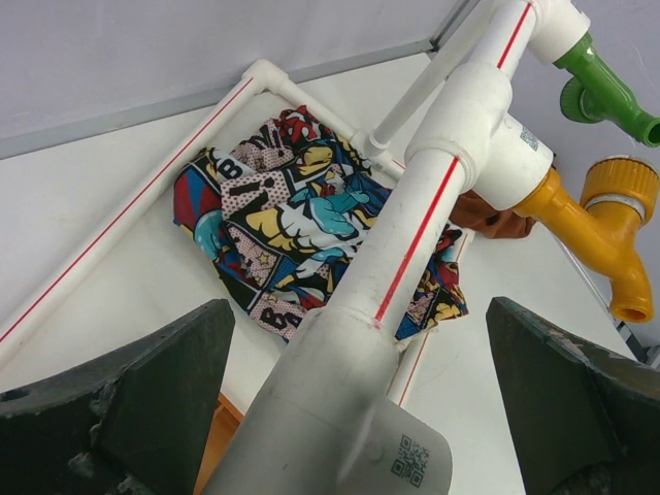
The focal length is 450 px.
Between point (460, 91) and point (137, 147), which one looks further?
point (137, 147)

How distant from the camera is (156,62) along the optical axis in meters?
0.541

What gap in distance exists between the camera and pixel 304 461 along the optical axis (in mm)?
118

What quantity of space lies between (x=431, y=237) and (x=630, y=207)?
0.136m

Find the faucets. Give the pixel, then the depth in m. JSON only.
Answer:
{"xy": [581, 232], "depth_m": 0.213}

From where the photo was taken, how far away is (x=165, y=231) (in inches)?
20.87

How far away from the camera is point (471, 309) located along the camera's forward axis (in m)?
0.643

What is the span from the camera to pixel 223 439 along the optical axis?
0.465m

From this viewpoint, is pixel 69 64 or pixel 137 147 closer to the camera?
pixel 69 64

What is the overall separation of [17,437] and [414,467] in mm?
112

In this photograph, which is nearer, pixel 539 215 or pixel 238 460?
pixel 238 460

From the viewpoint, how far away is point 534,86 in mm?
775

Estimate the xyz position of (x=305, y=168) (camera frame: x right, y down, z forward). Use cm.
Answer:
(-2.8, -9.5, 54.3)

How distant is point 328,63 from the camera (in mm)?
728

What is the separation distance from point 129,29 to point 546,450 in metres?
0.537

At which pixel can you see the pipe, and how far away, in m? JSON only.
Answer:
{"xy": [405, 248], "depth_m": 0.157}

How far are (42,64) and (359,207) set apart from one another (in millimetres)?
369

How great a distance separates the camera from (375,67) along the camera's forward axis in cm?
76.1

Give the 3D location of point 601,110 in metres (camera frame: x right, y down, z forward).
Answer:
(0.199, -0.100, 0.309)
